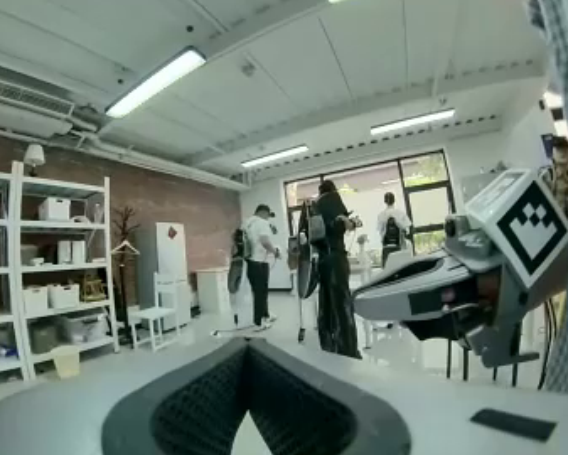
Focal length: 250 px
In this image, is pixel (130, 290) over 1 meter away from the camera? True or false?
True
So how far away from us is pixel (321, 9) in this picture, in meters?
Roughly 1.49 meters
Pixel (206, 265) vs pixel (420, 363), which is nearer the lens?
Pixel (420, 363)
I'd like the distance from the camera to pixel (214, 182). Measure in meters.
Roughly 5.03 meters
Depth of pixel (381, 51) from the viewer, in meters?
Roughly 2.29 meters
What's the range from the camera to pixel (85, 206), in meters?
Roughly 2.63 meters
